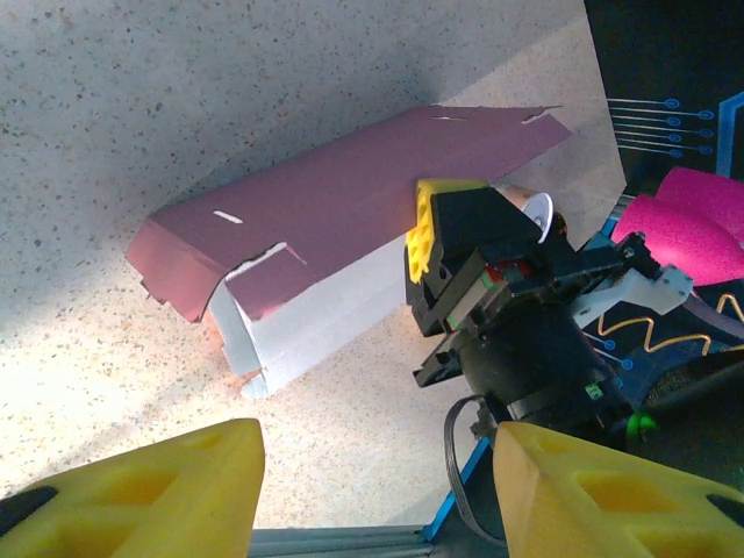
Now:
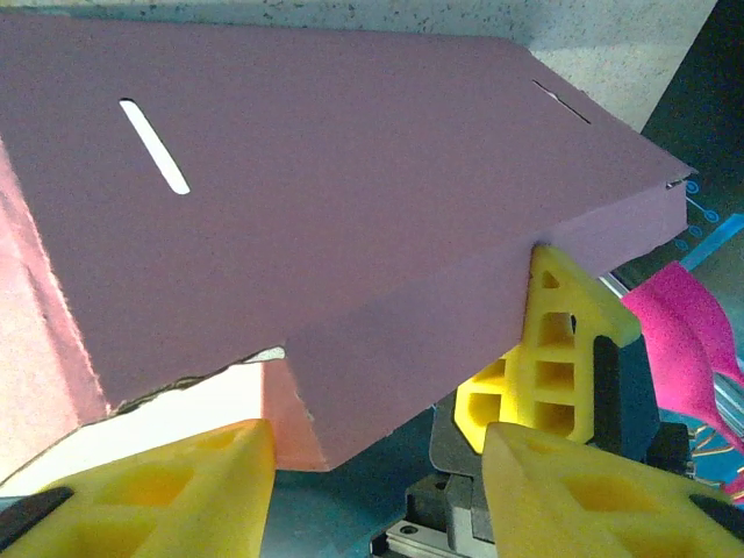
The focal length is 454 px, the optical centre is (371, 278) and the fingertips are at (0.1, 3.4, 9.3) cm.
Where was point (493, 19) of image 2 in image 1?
[400, 101]
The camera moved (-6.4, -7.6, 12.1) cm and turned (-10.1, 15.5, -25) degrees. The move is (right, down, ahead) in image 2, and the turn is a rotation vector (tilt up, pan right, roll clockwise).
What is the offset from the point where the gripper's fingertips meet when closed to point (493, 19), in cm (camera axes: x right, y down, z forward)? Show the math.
Same point in image 1: (400, 101)
Lens distortion: small
Corrected for the turn = (400, 101) rotated by (10.1, -15.5, 25) degrees = (374, 9)
Parallax in x = 374 - 493 = -119 px
Pixels from centre = 374 - 371 = 3 px
Depth = (focal length * move right - pixels from centre * move ahead) / parallax = (454 * (-6.4) - 3 * 12.1) / (-119) = (-2905.6 - 36.3) / (-119) = -2941.9 / (-119) = 24.7 cm
Right of the camera ~ 6.7 cm
Down from the camera ~ -14.2 cm
Offset = (right, down, depth) - fingertips = (6.7, -14.2, 24.7) - (0.1, 3.4, 9.3) = (6.6, -17.6, 15.4) cm
Between the fingers? no
